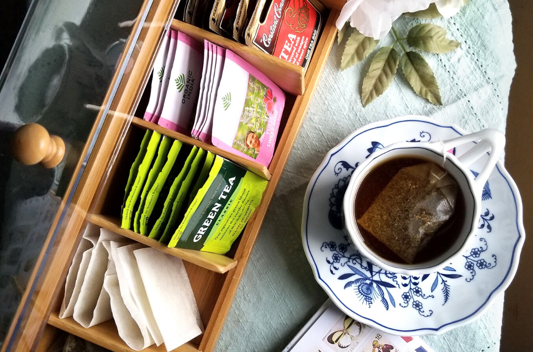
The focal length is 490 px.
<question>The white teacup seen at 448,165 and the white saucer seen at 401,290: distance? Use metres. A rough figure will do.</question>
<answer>0.10</answer>
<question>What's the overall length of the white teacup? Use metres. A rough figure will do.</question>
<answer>0.11</answer>
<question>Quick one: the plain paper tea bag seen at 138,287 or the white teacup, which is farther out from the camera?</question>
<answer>plain paper tea bag</answer>
